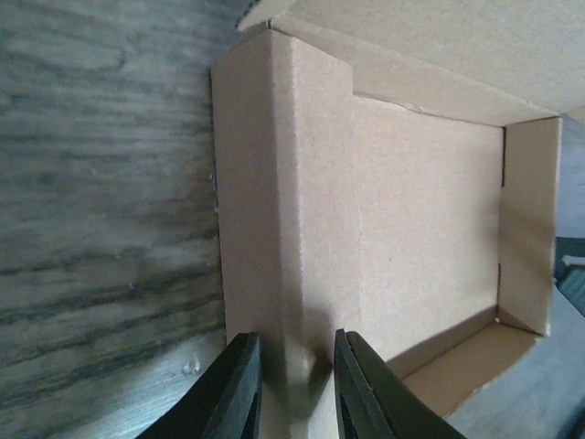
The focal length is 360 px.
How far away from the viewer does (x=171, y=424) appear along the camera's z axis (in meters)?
0.053

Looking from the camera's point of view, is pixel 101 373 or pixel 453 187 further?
pixel 453 187

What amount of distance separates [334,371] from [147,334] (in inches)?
2.02

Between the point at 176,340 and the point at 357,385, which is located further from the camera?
the point at 176,340

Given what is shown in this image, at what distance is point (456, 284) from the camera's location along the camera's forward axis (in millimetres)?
197

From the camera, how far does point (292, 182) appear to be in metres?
0.083

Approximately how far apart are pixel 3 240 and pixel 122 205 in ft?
0.082

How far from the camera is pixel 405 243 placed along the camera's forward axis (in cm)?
16.4

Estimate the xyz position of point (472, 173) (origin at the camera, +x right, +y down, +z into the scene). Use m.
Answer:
(0.099, -0.028, 0.200)

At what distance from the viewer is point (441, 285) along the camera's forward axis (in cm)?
18.6

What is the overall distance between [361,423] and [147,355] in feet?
0.201

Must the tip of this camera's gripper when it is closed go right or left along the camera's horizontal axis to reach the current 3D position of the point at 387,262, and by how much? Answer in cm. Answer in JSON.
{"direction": "right", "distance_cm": 3.9}

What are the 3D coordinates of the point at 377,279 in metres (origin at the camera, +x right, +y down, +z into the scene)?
(0.035, 0.024, 0.152)

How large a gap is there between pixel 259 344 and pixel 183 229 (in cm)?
3.8

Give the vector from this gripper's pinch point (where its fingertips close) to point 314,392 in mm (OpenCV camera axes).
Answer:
(4, 9, -4)

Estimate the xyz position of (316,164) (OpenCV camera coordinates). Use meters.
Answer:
(0.005, -0.014, 0.089)

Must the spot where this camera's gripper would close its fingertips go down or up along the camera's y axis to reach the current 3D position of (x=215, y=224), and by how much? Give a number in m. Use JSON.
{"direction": "up", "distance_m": 0.034}

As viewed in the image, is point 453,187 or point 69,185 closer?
point 69,185

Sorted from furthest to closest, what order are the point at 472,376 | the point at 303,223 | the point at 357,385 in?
1. the point at 472,376
2. the point at 303,223
3. the point at 357,385

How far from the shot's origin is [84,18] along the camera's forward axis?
83mm

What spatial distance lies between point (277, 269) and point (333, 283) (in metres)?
0.018

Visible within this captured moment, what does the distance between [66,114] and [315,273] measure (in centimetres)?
6.9

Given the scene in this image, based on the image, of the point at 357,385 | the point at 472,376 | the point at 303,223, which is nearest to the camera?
the point at 357,385

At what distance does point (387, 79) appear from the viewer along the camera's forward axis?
0.389 feet

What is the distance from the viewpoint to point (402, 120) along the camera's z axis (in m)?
0.155

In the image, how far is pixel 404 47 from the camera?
0.314 ft

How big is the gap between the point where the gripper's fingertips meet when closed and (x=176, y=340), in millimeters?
35
